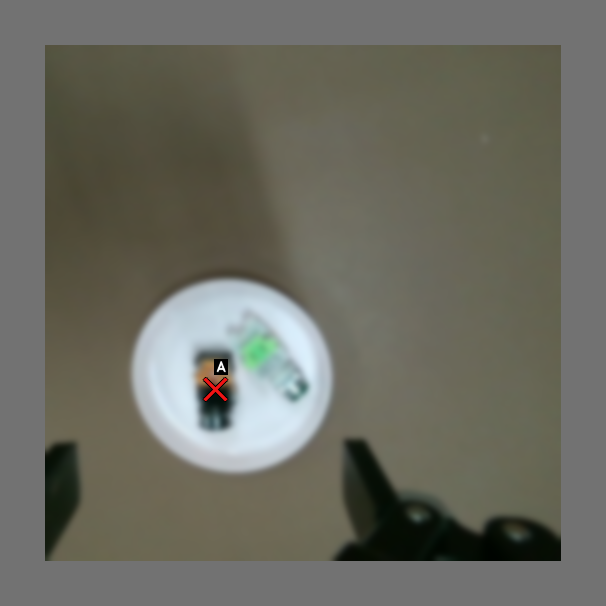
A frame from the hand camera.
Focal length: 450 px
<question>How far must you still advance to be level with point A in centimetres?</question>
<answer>23.4</answer>
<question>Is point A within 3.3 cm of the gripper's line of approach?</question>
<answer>No</answer>
